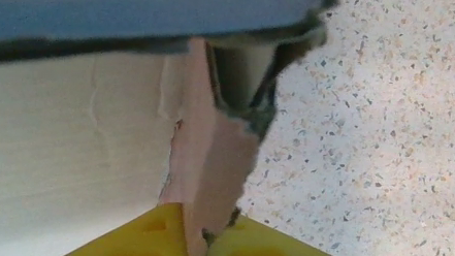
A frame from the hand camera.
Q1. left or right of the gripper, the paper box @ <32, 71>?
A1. Left.

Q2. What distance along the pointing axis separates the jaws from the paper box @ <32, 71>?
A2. About 4.3 centimeters.

